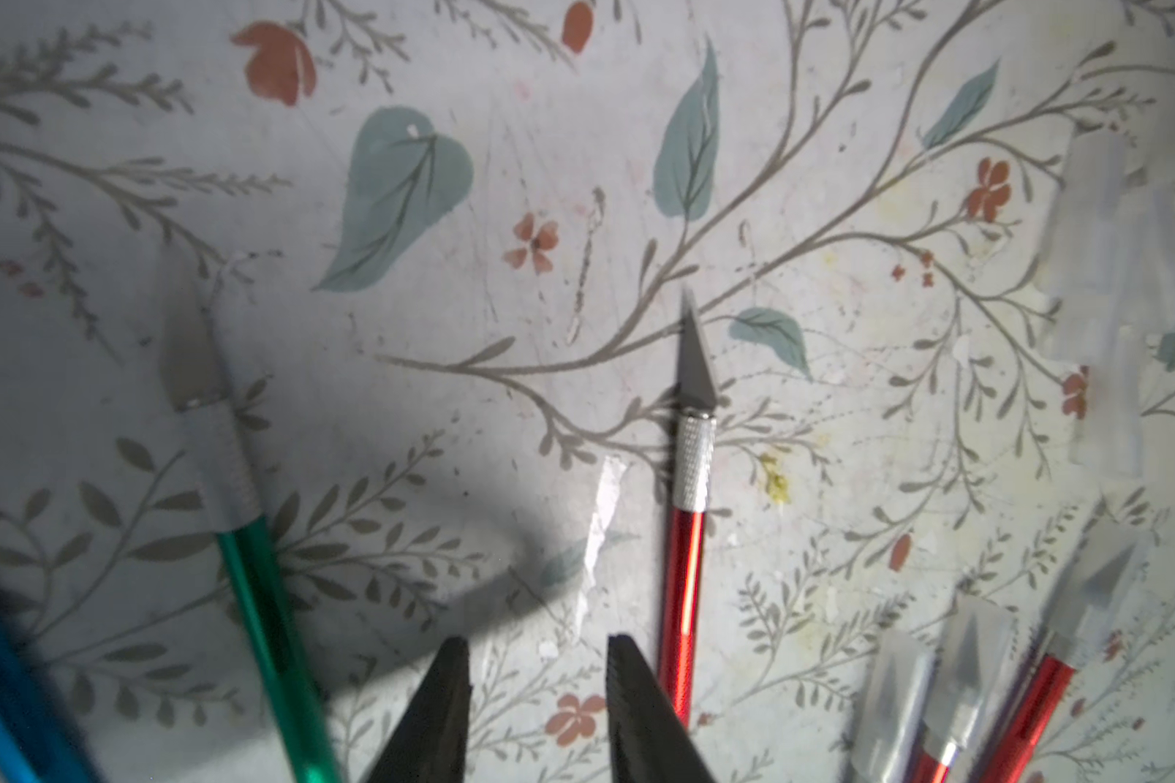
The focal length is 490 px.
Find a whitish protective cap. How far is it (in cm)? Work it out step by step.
Position in the image: (980, 627)
Endpoints: (944, 740), (990, 602)
Size in the image = sqrt((990 - 944)^2 + (740 - 602)^2) = 145 px
Actual size: about 4.1 cm
Distance = focal length * actual size / size in the image = 490 * 4.1 / 145 = 13.9 cm
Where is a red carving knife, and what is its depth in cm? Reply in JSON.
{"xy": [692, 368], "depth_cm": 11.0}
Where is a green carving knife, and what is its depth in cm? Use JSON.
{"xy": [190, 368], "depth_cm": 8.0}
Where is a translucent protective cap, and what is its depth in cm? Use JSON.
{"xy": [888, 724], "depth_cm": 13.8}
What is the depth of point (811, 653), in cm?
13.6
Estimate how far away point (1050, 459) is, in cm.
15.3
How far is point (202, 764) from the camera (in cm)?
9.2
